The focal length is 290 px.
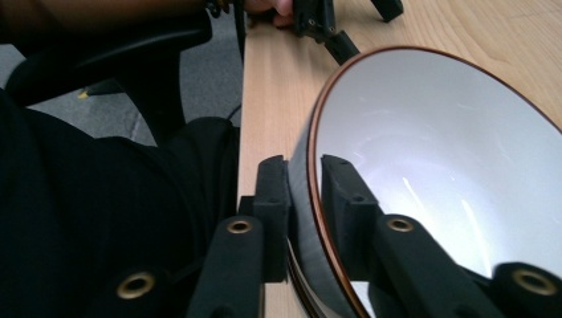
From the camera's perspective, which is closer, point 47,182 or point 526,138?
point 526,138

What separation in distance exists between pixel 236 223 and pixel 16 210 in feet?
0.562

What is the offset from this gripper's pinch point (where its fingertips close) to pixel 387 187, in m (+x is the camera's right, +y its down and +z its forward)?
(0.051, 0.010, 0.050)

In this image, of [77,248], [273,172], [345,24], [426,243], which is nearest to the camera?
[426,243]

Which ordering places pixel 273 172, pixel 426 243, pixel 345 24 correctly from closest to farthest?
pixel 426 243 → pixel 273 172 → pixel 345 24

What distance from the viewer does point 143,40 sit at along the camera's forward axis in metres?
0.337

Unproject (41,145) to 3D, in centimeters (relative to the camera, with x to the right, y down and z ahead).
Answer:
(-17.1, -1.0, 20.5)

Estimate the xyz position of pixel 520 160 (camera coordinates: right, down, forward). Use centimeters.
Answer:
(11.4, 0.1, 13.6)

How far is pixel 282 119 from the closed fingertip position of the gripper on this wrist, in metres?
0.159

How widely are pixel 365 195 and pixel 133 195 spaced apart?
0.220 m

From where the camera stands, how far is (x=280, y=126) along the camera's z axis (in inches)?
10.27

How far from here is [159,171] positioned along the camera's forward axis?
291mm

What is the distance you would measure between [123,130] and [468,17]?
3.803 feet

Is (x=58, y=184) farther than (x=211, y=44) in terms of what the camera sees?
No

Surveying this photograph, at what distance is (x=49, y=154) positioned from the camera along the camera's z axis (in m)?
0.205

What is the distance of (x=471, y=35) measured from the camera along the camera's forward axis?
0.298 m

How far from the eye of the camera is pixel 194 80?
1245mm

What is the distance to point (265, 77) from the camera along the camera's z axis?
0.299m

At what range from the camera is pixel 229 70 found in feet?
4.109

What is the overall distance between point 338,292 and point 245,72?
10.84 inches

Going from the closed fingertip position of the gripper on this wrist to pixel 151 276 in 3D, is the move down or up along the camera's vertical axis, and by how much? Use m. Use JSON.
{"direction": "down", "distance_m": 0.017}

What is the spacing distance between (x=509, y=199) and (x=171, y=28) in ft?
1.189

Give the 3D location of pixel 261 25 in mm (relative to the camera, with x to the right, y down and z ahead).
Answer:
(-23, -162, 350)

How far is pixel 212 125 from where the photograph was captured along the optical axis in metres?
0.337

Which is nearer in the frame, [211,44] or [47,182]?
[47,182]

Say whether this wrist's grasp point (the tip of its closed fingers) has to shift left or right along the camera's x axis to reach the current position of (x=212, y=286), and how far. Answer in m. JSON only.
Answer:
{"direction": "left", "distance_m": 0.021}

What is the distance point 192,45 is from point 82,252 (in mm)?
269
